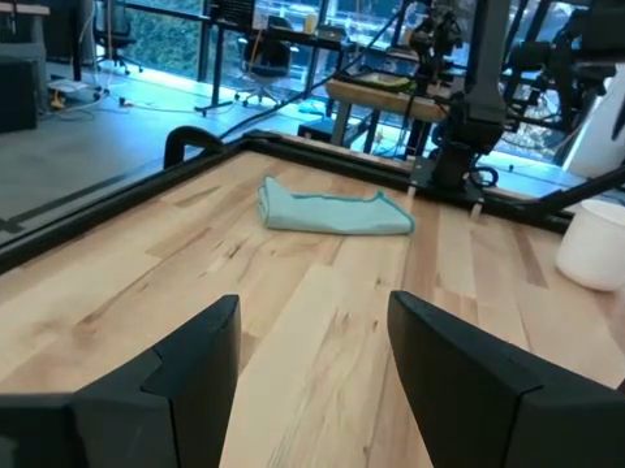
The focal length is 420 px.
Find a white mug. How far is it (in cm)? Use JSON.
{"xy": [612, 238], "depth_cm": 48.2}
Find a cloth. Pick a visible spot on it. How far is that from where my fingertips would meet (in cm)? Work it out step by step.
Where the fingertips would meet: pixel (313, 312), depth ≈ 11.0 cm
Cloth: pixel (317, 213), depth ≈ 55.1 cm
Forward = object depth - fingertip depth = 55.1 - 11.0 = 44.1 cm
Right of the fingertips ≈ 4.6 cm
Down from the fingertips ≈ -5.1 cm
Total distance = sqrt(forward^2 + right^2 + down^2) = sqrt(44.1^2 + 4.6^2 + (-5.1)^2) = 44.6 cm
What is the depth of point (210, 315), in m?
0.09
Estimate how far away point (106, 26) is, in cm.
448.5
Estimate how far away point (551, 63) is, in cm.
45.7
